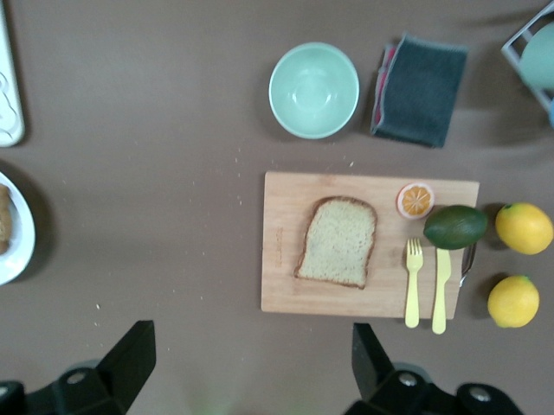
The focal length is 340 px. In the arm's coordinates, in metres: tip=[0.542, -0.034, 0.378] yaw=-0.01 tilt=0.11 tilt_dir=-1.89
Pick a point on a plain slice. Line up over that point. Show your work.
Plain slice: pixel (339, 239)
Spot straight below the gripper: (277, 196)
Offset right in the image ~ 0.096 m
Offset up in the image ~ -0.067 m
Image right, in the arm's axes = (cos(yaw), sin(yaw)) = (cos(-0.01), sin(-0.01)) = (1.000, -0.010)
Image up, in the arm's axes = (-sin(yaw), cos(yaw)) = (0.010, 1.000)
Move = offset right * image right + offset up * image up = 0.096 * (1.000, -0.010) + (-0.067) * (0.010, 1.000) = (0.095, -0.068) m
Goal = tip + move = (0.542, -0.034) + (0.095, -0.068) = (0.637, -0.102) m
Distance to move = sqrt(0.095**2 + (-0.068)**2) = 0.117 m
Already lined up (within 0.02 m)? 0.117 >= 0.02, so no
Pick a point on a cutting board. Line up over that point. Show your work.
Cutting board: pixel (291, 194)
Spot straight below the gripper: (277, 196)
Offset right in the image ~ 0.021 m
Offset up in the image ~ 0.002 m
Image right, in the arm's axes = (cos(yaw), sin(yaw)) = (cos(-0.01), sin(-0.01)) = (1.000, -0.010)
Image up, in the arm's axes = (-sin(yaw), cos(yaw)) = (0.010, 1.000)
Move = offset right * image right + offset up * image up = 0.021 * (1.000, -0.010) + 0.002 * (0.010, 1.000) = (0.021, 0.002) m
Goal = tip + move = (0.542, -0.034) + (0.021, 0.002) = (0.563, -0.032) m
Distance to move = sqrt(0.021**2 + 0.002**2) = 0.021 m
Already lined up (within 0.02 m)? 0.021 >= 0.02, so no
